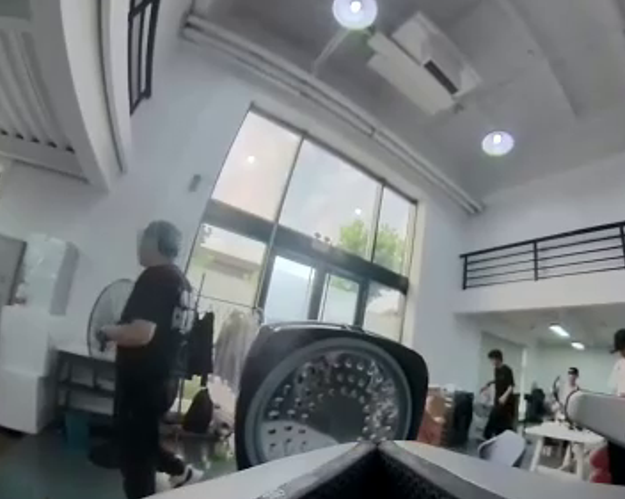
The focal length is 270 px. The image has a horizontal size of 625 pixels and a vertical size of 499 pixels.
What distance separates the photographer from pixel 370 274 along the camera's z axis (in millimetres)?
4328

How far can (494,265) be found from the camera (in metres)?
4.416

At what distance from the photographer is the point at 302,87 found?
377.5cm

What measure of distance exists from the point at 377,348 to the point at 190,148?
3.586 m

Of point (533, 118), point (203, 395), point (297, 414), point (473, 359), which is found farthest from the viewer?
point (473, 359)

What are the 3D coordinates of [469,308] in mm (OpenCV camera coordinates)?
(2949, 1029, 4418)

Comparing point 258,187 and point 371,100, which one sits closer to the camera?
point 258,187

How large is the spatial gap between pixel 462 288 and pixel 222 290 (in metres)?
4.490

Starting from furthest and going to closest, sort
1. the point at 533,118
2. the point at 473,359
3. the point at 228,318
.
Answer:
the point at 473,359
the point at 533,118
the point at 228,318

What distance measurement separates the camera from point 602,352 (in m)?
3.592

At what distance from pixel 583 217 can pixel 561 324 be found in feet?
7.310

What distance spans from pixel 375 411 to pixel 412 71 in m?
4.400

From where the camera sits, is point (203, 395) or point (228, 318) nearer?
point (203, 395)

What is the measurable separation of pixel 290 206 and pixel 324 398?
378.0cm

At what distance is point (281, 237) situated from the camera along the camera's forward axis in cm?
377.7

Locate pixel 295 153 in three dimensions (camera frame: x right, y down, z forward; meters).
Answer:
(-0.279, -1.468, 4.209)

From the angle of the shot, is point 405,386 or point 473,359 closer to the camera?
point 405,386

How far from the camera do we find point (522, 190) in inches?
171.41

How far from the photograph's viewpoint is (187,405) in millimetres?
2341

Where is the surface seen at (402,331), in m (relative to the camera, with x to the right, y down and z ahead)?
(1.551, 1.408, 4.349)

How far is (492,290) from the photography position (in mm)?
4145

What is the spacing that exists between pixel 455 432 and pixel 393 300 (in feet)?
7.947

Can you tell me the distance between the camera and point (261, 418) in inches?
10.52
